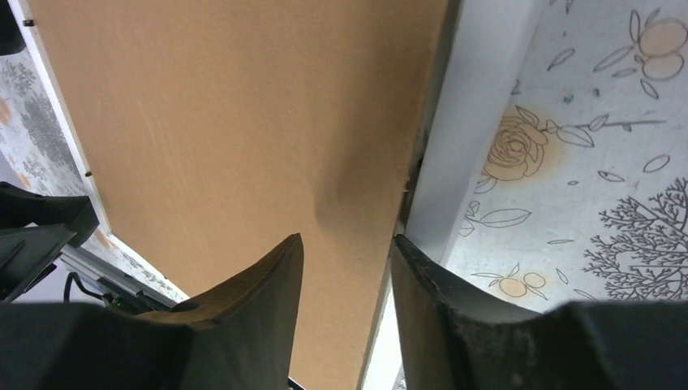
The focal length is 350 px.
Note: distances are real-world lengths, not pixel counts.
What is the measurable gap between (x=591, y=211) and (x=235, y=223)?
0.581 feet

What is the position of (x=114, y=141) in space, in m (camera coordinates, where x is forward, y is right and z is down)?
(0.262, -0.175, -0.043)

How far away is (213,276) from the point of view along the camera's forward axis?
0.263 m

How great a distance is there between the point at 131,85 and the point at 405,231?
187 millimetres

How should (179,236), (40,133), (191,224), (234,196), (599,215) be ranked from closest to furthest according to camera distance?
(599,215) < (234,196) < (191,224) < (179,236) < (40,133)

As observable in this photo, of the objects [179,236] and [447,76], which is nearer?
[447,76]

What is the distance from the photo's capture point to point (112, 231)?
0.374 m

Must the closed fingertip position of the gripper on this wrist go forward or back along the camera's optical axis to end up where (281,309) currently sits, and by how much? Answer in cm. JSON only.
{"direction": "back", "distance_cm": 4.9}

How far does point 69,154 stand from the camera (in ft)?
1.328

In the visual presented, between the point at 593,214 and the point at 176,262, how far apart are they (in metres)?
0.295

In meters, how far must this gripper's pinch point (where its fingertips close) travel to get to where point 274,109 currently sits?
0.064

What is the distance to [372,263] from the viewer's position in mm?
155

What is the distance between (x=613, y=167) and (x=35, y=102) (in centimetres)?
52.6

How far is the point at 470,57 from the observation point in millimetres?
98

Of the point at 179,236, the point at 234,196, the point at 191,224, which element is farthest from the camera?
the point at 179,236

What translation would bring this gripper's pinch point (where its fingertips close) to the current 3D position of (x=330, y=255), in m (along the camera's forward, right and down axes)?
(0.020, -0.007, 0.009)

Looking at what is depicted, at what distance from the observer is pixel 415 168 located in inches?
4.88

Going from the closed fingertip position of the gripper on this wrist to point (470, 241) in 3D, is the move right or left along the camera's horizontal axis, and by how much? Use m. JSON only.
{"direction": "right", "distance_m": 0.058}

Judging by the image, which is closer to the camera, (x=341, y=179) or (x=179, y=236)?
(x=341, y=179)

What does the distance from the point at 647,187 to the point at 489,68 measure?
7.0cm

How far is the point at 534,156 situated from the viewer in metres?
0.129

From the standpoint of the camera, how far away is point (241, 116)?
164 mm

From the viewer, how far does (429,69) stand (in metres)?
0.104

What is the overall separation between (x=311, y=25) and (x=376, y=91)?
0.033 meters

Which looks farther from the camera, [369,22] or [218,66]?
[218,66]

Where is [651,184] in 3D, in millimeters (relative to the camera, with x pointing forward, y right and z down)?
(113, 99, -5)

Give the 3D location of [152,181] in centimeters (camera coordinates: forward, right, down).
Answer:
(25.3, -14.2, -1.3)
